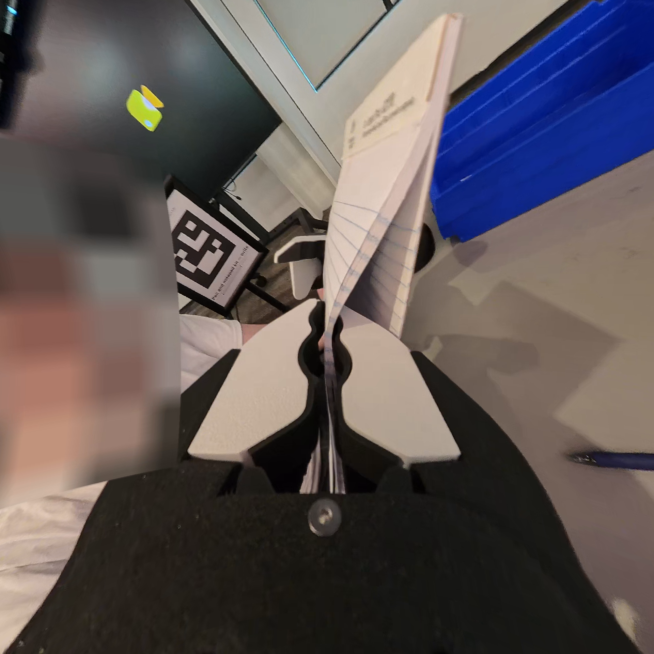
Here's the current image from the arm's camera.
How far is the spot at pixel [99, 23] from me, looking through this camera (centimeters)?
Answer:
114.5cm
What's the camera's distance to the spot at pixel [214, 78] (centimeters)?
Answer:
125.8cm
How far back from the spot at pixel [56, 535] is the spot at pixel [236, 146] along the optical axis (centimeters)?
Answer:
119.3cm
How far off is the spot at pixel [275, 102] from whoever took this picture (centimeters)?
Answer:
210.1cm
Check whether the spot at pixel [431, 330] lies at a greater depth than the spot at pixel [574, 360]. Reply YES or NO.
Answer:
YES
